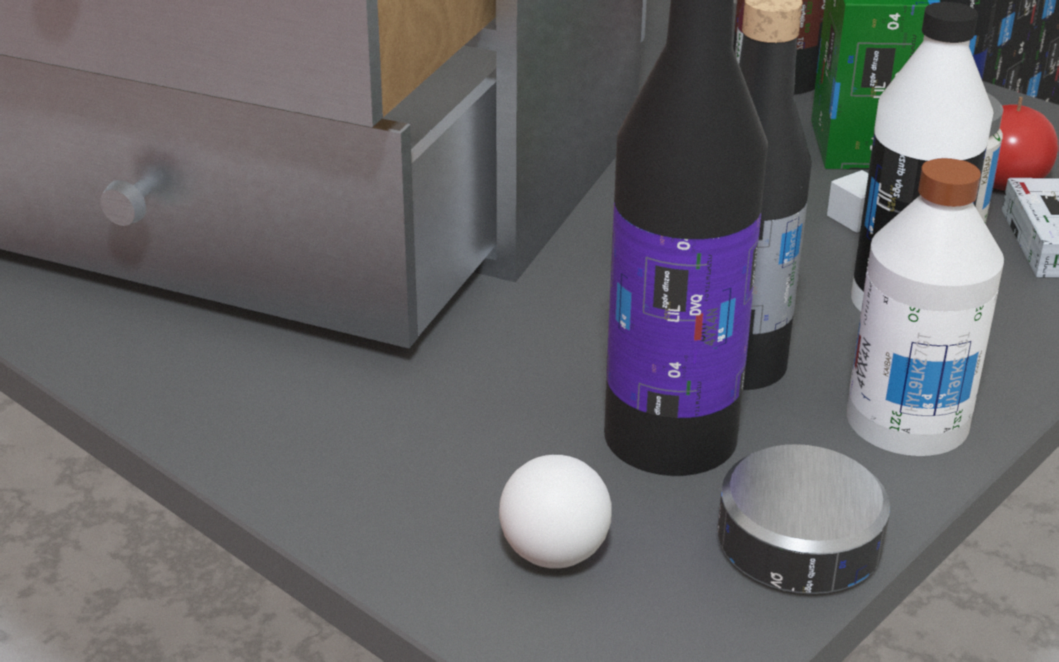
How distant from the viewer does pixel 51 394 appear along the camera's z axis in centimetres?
92.3

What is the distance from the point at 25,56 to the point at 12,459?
130.7 cm

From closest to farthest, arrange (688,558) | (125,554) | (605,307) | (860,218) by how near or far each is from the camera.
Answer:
(688,558) → (605,307) → (860,218) → (125,554)

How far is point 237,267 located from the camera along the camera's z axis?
95.8cm

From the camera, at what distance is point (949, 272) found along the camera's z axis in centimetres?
81.8

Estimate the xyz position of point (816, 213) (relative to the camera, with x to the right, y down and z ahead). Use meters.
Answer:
(0.203, -0.083, 1.110)

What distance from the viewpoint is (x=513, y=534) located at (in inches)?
30.58

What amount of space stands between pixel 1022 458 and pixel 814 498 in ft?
0.538

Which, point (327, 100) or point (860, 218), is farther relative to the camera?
point (860, 218)

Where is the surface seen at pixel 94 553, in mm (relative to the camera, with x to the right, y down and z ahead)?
(-537, 274, 1940)

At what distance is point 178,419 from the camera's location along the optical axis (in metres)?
0.902

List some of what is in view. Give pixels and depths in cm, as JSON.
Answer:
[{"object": "ball", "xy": [555, 511], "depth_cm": 76.5}, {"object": "bottle", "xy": [926, 318], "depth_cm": 83.1}]

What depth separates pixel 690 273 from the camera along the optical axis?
31.13 inches

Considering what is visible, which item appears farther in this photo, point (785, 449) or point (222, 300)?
point (222, 300)

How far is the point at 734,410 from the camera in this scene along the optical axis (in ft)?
2.815

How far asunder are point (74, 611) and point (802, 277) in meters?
1.146

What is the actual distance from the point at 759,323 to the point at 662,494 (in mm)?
124

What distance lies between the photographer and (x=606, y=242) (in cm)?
107.4
